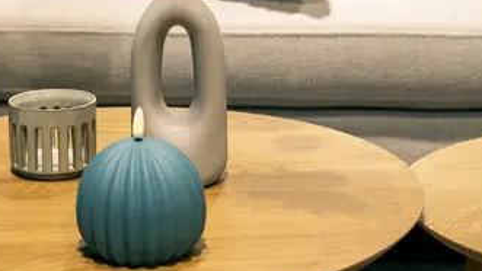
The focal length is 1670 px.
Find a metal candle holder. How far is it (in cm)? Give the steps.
Location: (51, 133)
Endpoints: (24, 175), (79, 91)
Apparent span = √((79 - 24)² + (175 - 91)²) = 100 px
True span ≈ 9.3 cm
Depth = focal length × true span / apparent span = 1670 × 9.3 / 100 = 155.3 cm
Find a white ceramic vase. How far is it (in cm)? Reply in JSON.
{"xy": [207, 72], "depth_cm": 152.1}
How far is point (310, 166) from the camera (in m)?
1.56
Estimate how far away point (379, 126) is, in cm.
211.4
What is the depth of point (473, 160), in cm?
161.3
